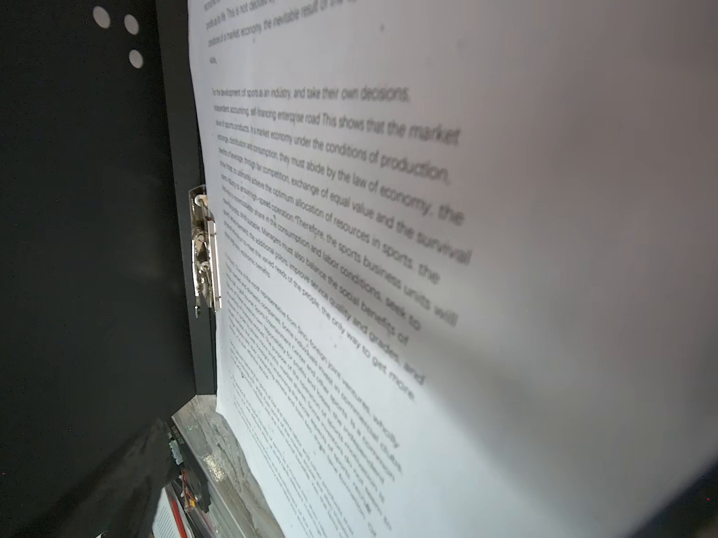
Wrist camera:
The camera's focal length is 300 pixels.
Operator: How far away does the spine clip at pixel x=205, y=252 sit from the point where this was shot (inches)?
Robot: Approximately 7.8 inches.
Operator: what's the real distance pixel x=186, y=207 to the spine clip at pixel x=205, y=252
In inches, please.
Robot: Approximately 1.2 inches.
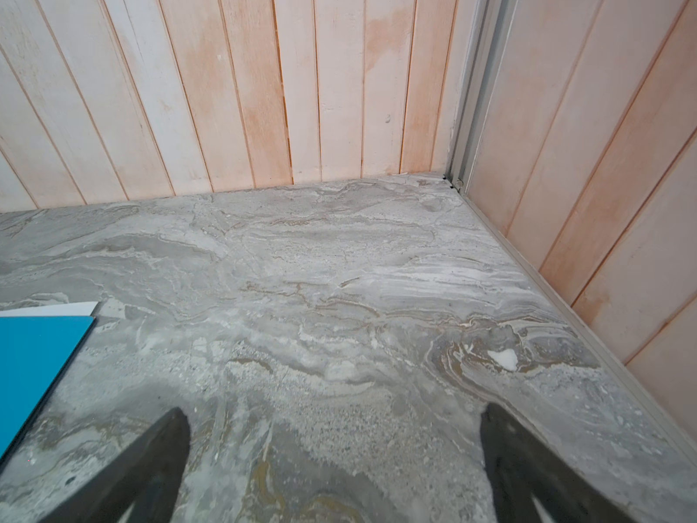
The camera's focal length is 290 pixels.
Operator: How far away does pixel x=140, y=287 sit from the point where this was shot (inches)?
Robot: Approximately 11.7 inches.
Operator: what's the real distance pixel x=391, y=162 to pixel x=438, y=319
In inches, please.
Robot: Approximately 12.4 inches.
